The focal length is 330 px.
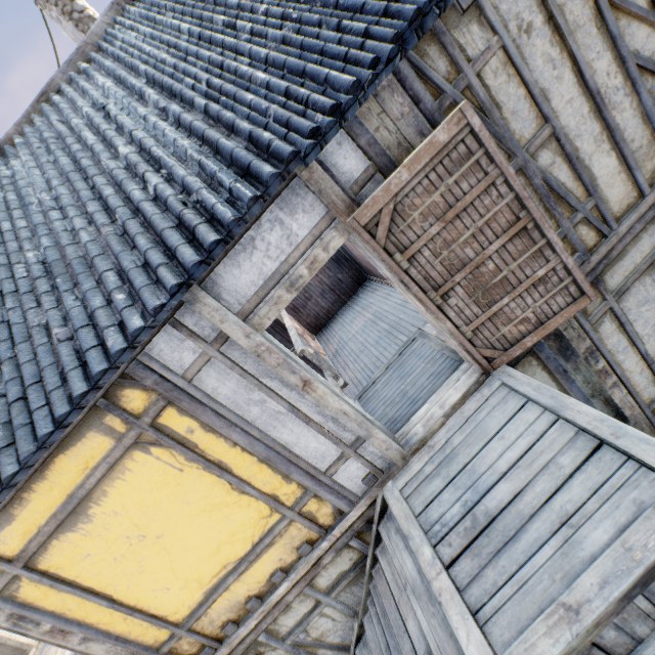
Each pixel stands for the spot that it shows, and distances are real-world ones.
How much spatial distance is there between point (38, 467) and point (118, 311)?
5.58 ft

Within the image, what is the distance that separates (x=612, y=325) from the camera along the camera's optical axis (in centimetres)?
382

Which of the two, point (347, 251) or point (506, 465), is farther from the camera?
point (347, 251)

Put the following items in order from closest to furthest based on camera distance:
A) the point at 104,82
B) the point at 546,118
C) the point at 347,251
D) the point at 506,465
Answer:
the point at 506,465, the point at 546,118, the point at 104,82, the point at 347,251

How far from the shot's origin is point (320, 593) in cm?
381

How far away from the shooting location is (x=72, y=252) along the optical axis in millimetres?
2752

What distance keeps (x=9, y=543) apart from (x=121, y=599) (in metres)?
1.18

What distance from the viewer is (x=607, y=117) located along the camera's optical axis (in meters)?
3.10

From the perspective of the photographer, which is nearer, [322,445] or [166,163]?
[166,163]

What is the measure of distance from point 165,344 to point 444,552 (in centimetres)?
288

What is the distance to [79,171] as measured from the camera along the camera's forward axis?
3.33m

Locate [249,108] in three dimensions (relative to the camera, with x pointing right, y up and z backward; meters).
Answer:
(-0.58, 1.61, -2.41)

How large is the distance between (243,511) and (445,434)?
88.0 inches

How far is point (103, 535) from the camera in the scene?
3105 mm

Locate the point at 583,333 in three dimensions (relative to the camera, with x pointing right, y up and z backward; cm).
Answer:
(294, -6, -375)

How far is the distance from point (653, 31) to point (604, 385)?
11.8ft

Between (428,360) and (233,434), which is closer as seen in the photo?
(233,434)

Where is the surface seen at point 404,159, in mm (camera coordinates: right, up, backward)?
(667, 1454, -2828)

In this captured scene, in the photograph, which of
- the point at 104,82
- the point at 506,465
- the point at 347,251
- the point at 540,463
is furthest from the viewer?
the point at 347,251

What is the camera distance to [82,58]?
14.3 ft

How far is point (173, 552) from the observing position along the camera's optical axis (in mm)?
3314

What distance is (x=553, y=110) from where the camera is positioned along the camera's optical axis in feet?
9.85

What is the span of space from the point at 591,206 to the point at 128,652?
672cm
